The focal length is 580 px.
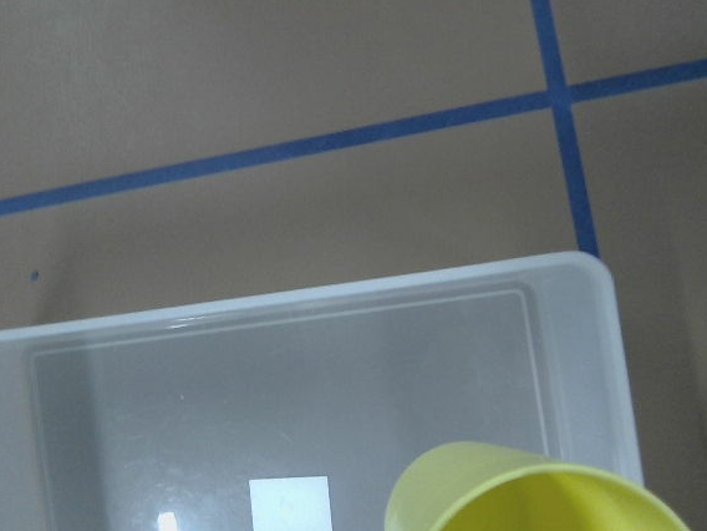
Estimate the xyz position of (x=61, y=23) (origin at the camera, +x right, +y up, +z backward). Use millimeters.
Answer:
(-175, 145, -349)

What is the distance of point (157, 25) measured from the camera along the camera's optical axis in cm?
34.1

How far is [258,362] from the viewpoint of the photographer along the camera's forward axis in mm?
328

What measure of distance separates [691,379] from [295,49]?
278 mm

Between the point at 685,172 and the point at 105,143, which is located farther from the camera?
the point at 105,143

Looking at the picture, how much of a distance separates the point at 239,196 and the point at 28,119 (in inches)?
5.56

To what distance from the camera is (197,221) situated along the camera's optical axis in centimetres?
33.6

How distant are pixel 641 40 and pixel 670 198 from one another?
0.278 feet

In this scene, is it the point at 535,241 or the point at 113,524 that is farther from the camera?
the point at 113,524

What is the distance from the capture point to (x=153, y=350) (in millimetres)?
337

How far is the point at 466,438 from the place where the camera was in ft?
1.028

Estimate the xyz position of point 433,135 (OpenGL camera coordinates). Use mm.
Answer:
(44, 71, -319)

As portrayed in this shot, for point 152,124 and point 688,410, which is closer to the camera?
point 688,410

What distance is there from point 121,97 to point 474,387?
10.34 inches

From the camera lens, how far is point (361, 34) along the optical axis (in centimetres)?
32.5

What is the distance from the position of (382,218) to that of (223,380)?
12.9 centimetres

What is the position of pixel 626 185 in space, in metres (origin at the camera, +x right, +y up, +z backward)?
(0.144, 0.042, -0.306)

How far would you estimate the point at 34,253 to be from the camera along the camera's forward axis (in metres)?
0.349

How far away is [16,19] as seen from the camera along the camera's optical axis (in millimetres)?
353

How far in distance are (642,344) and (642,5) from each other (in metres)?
0.179

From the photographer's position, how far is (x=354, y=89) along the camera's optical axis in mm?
325
